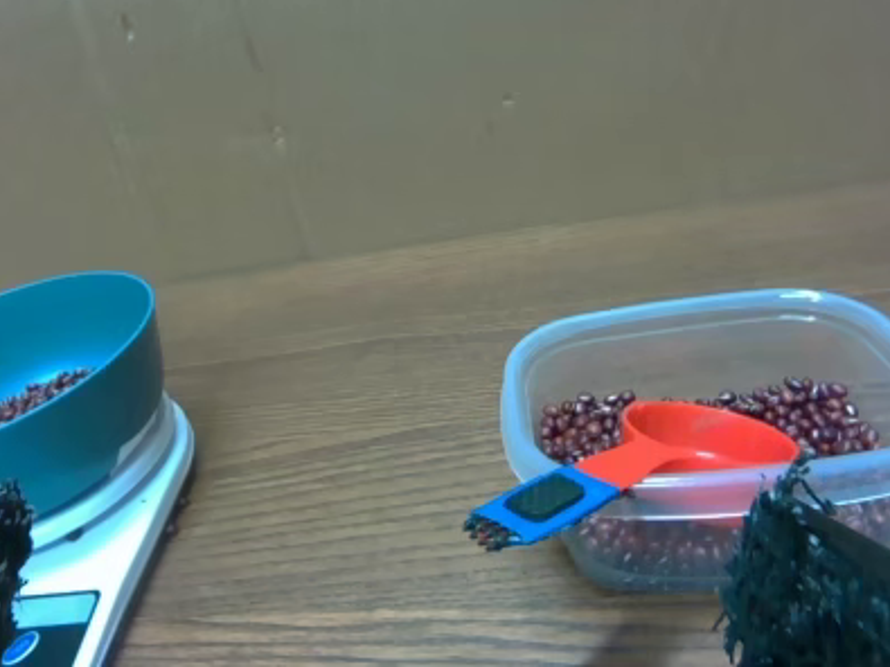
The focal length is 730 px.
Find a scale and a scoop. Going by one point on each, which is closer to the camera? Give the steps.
Scale: at (95, 541), depth ≈ 34.8 cm
Scoop: at (688, 438), depth ≈ 28.2 cm
Compare the depths: 28.2 < 34.8
Closer: scoop
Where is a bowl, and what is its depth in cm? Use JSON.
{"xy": [70, 321], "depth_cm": 44.5}
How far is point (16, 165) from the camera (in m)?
0.66
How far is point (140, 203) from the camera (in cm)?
65.9
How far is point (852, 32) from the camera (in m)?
0.53
